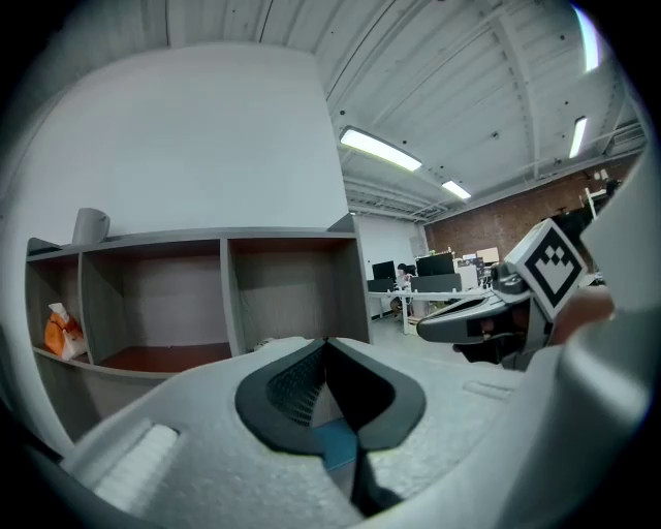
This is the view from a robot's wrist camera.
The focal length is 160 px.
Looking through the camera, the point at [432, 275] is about 2.047m away.
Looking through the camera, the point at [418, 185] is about 2.891m away.
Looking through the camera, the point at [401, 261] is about 4.212m away.
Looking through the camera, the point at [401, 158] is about 1.552m away.
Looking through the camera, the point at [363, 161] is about 2.143m away.
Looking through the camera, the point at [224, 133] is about 0.337m away.
